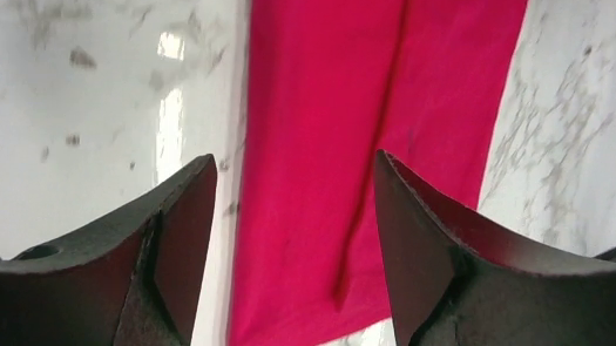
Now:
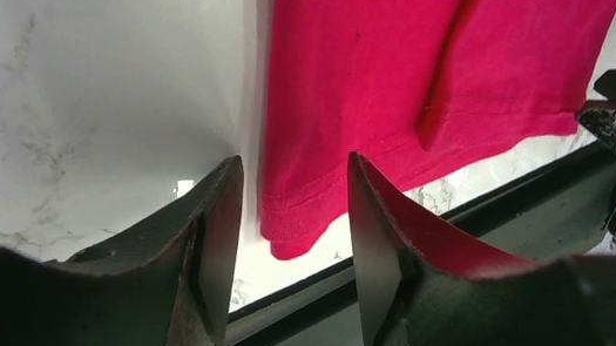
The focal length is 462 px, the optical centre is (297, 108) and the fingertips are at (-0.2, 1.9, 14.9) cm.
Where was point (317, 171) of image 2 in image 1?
[264, 325]
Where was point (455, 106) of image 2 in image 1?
[357, 280]
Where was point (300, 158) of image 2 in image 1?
[253, 316]
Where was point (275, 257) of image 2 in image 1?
out of view
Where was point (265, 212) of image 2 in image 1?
out of view
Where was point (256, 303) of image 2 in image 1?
out of view
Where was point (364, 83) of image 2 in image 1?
[294, 269]
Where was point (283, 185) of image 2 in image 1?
[241, 335]
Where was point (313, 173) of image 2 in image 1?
[262, 326]
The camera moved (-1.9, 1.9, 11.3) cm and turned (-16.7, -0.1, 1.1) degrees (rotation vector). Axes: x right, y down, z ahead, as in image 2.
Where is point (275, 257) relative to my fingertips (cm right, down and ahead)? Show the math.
Same point in image 1: out of view, so can't triangulate
Estimated depth ≈ 17.4 cm
Right of the camera = (x - centre x) · depth / focal length = (275 - 297) · 17.4 / 462 = -0.8 cm
Down from the camera = (y - centre y) · depth / focal length = (257 - 108) · 17.4 / 462 = 5.6 cm
From the fingertips = (right, down, depth) - fingertips = (-0.8, 5.6, 17.4) - (-0.2, 1.9, 14.9) = (-0.6, 3.7, 2.5) cm
Between the fingers? no
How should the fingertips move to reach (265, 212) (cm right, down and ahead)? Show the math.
Same point in image 1: out of view, so can't triangulate
Estimated depth ≈ 15.9 cm
Right of the camera = (x - centre x) · depth / focal length = (265 - 297) · 15.9 / 462 = -1.1 cm
Down from the camera = (y - centre y) · depth / focal length = (212 - 108) · 15.9 / 462 = 3.6 cm
From the fingertips = (right, down, depth) - fingertips = (-1.1, 3.6, 15.9) - (-0.2, 1.9, 14.9) = (-0.9, 1.7, 1.0) cm
Between the fingers? no
